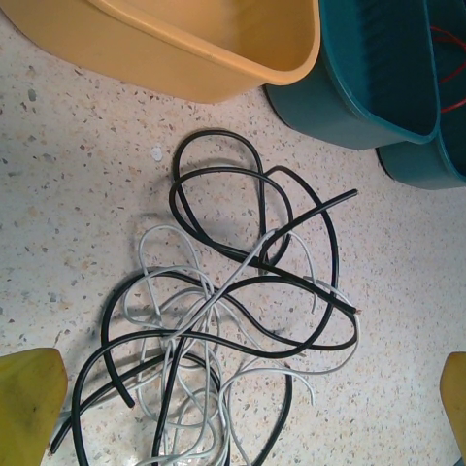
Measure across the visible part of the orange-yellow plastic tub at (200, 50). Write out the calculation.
Actual size ≈ 13.5 cm
Opposite edges: (47, 51), (317, 51)
Apparent size = 317 - 47 = 270 px
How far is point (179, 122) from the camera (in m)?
0.219
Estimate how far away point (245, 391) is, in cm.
22.5
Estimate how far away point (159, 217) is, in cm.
20.2
